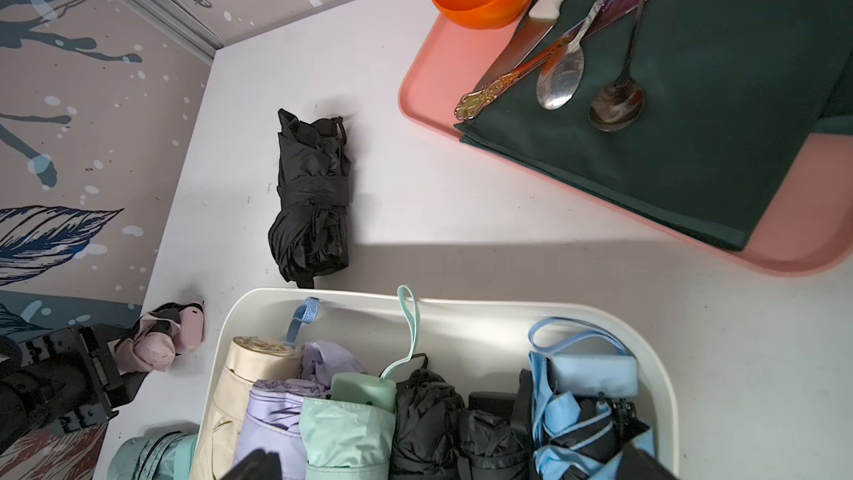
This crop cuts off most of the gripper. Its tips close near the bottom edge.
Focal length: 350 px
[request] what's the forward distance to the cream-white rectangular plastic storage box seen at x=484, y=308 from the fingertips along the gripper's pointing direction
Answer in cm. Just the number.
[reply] 13.6
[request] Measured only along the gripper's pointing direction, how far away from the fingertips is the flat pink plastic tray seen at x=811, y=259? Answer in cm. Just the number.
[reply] 13.3
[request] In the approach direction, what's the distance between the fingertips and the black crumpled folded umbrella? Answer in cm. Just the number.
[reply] 27.8
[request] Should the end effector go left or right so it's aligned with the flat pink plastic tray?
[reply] right
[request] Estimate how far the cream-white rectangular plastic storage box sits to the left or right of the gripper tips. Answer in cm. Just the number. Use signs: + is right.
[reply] 2.5
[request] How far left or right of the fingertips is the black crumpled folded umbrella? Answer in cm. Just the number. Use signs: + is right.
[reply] -13.6
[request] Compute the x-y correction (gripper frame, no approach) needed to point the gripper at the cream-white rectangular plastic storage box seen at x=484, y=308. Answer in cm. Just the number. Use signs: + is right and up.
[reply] 2.5, -4.1
